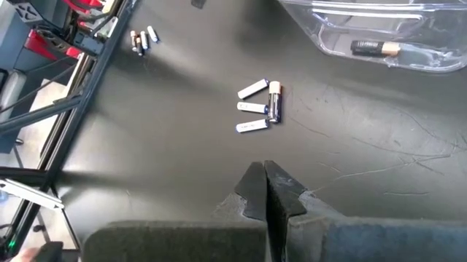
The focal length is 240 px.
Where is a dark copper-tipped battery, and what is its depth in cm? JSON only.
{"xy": [368, 48], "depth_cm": 24.0}
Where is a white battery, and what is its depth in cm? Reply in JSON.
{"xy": [261, 84], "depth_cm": 30.5}
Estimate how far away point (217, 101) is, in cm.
34.7
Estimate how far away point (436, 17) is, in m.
0.143
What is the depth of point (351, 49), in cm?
25.6
